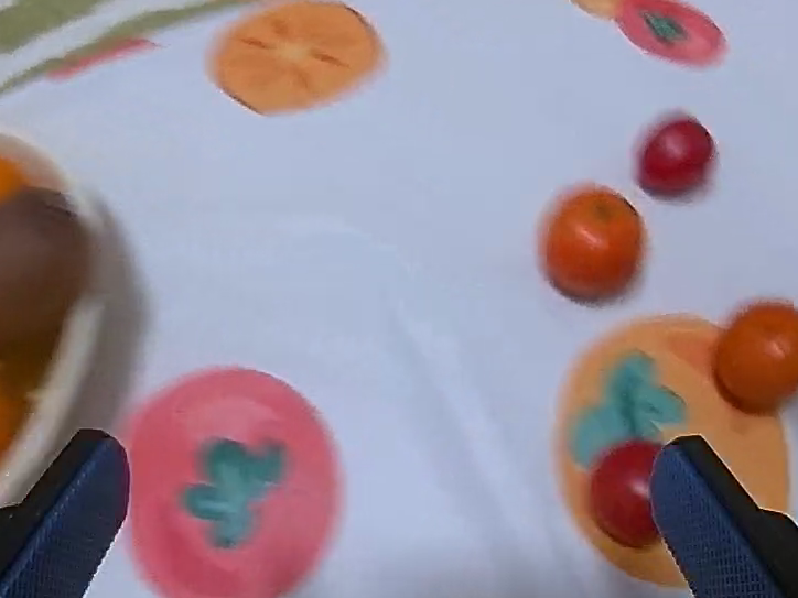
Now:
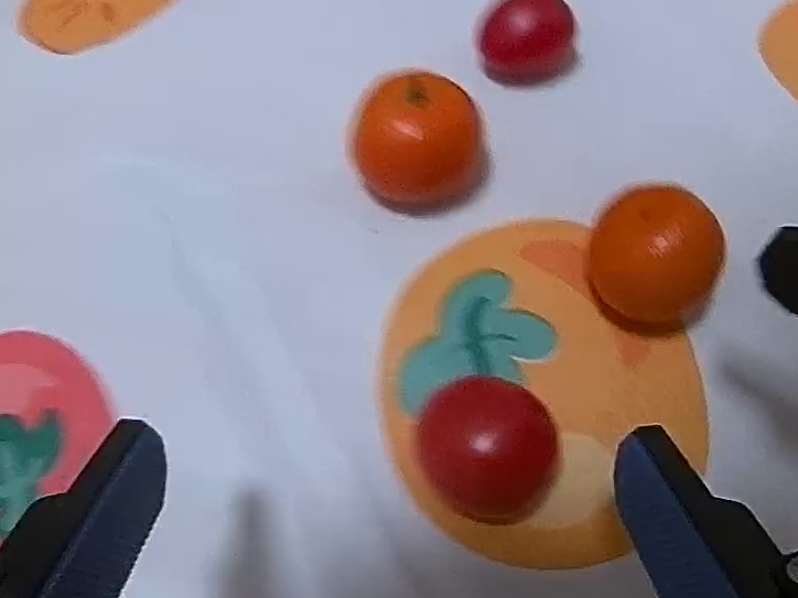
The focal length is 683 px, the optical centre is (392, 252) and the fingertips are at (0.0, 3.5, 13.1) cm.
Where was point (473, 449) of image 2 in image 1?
[631, 493]
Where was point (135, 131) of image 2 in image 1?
[342, 201]
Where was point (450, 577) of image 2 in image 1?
[609, 594]
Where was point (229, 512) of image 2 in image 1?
[431, 534]
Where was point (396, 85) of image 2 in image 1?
[584, 201]
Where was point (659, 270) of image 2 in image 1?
[771, 369]
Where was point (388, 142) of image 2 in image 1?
[577, 248]
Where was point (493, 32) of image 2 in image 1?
[651, 155]
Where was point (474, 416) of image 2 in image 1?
[630, 468]
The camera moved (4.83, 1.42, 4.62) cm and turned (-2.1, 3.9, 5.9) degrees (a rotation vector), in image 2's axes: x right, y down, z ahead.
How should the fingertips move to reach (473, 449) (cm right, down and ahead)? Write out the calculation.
Same point in image 1: (631, 493)
Lens distortion: too large to triangulate
Depth ≈ 14.1 cm
Right of the camera = (x - centre x) × depth / focal length = (473 - 392) × 14.1 / 683 = 1.7 cm
Down from the camera = (y - centre y) × depth / focal length = (449 - 252) × 14.1 / 683 = 4.1 cm
Offset = (right, down, depth) - fingertips = (1.7, 4.1, 14.1) - (0.0, 3.5, 13.1) = (1.7, 0.6, 1.0) cm
Between the fingers? maybe
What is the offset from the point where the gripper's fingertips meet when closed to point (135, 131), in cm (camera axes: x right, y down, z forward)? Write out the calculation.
Same point in image 1: (342, 201)
Lens distortion: too large to triangulate
Depth ≈ 22.1 cm
Right of the camera ≈ -8.9 cm
Down from the camera ≈ -4.2 cm
Offset = (right, down, depth) - fingertips = (-8.9, -4.2, 22.1) - (0.0, 3.5, 13.1) = (-8.9, -7.7, 9.0) cm
Between the fingers? no
